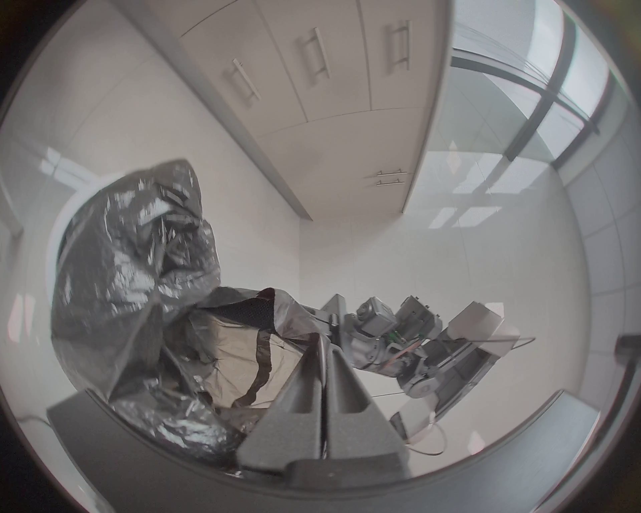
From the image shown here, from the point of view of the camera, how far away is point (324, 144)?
2.035 ft

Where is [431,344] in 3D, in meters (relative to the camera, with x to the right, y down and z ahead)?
(0.191, 0.150, 0.248)

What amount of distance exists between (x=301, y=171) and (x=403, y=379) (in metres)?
0.854

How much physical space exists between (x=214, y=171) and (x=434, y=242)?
4.180 feet

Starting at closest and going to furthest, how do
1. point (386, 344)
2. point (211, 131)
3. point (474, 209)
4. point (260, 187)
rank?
point (386, 344) → point (211, 131) → point (260, 187) → point (474, 209)

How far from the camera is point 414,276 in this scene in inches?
40.52

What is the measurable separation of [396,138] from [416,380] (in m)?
0.762

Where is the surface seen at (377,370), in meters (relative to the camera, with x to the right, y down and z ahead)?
(0.076, 0.153, 0.203)

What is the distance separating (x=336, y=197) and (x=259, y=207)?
0.458 metres

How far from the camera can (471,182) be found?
3.417ft

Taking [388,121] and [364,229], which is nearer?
[388,121]

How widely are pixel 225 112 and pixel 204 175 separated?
275mm

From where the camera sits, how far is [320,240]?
49.94 inches

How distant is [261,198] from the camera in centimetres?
83.5

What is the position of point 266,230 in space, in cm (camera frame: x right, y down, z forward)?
(-27.8, -14.0, 86.8)

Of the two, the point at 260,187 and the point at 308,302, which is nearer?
the point at 260,187

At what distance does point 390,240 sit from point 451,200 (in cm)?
59.0

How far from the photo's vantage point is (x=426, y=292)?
98.3cm

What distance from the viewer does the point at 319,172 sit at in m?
0.788

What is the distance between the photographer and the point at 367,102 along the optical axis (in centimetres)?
43.1

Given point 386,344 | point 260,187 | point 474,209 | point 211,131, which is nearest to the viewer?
point 386,344

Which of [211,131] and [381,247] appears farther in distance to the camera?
[381,247]

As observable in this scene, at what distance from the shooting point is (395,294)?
103.9cm
